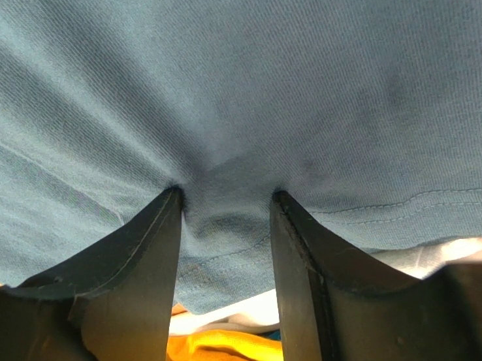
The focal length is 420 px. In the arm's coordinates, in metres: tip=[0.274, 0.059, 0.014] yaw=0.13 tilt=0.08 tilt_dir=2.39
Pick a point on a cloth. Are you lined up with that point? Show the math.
Cloth: pixel (74, 62)
Where the gripper would land: (222, 196)
Gap right in the picture ≈ -0.037 m
Gap up in the picture ≈ 0.057 m
Picture right, in the arm's axes = (cos(yaw), sin(yaw)) = (cos(0.13), sin(0.13)) = (0.992, 0.130)
Picture up, in the arm's axes = (-sin(yaw), cos(yaw)) = (-0.130, 0.992)
Move = gap right × picture right + gap up × picture up = -0.037 × (0.992, 0.130) + 0.057 × (-0.130, 0.992) = (-0.044, 0.052) m
New position = tip + move = (0.274, 0.059) + (-0.044, 0.052) = (0.230, 0.111) m
Length of the move = √((-0.044)² + 0.052²) = 0.068 m
Lined up (within 0.02 m)? 0.068 ≥ 0.02, so no
